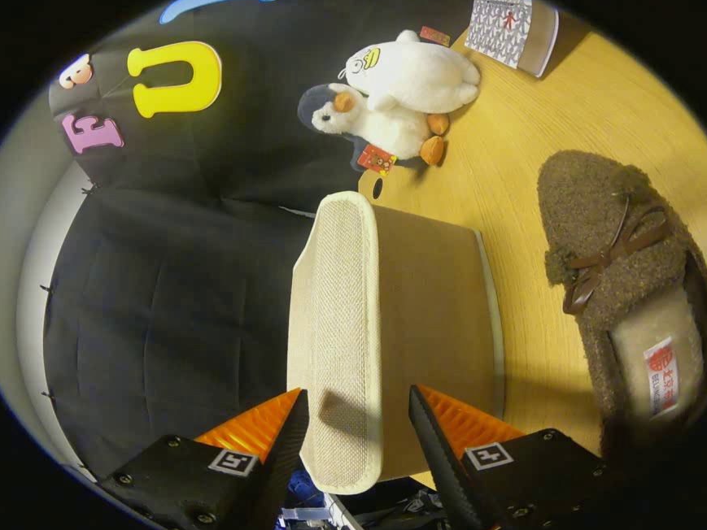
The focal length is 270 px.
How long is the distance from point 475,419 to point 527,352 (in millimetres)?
139

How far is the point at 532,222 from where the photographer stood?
0.202 meters

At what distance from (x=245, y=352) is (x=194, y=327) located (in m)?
0.206

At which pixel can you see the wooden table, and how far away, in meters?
(529, 167), 0.203 meters

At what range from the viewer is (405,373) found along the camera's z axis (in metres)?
0.159

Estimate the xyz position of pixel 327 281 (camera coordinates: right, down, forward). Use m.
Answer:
(-0.018, 0.013, 0.183)

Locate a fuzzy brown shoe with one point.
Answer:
[622,265]

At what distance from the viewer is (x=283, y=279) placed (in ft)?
3.109

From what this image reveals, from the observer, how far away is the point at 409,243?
207mm

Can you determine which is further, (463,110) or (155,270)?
(155,270)

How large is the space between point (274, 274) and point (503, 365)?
857 millimetres

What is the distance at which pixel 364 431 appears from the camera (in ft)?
0.405

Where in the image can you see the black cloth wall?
[170,305]

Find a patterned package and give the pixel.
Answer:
(508, 20)

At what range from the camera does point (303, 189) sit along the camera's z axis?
3.026 ft

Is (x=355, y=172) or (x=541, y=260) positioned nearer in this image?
(x=541, y=260)

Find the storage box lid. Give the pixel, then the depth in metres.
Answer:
(430,305), 0.192 metres

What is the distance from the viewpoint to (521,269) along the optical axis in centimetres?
21.1

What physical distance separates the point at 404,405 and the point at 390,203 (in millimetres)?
465

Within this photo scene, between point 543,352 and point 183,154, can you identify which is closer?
point 543,352

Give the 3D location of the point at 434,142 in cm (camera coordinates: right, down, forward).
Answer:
(11.5, -20.6, 33.8)

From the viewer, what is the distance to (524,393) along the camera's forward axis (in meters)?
0.173
